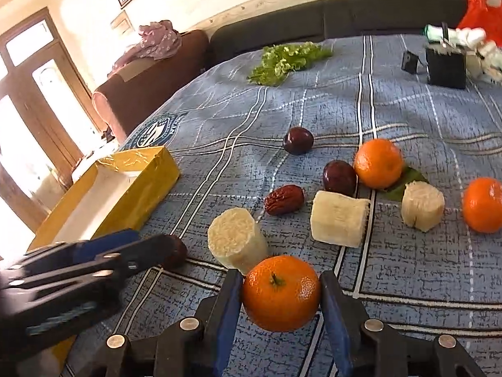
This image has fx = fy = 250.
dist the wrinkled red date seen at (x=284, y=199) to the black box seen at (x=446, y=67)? around 26.3cm
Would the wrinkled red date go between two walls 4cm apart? yes
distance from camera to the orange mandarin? around 10.2cm
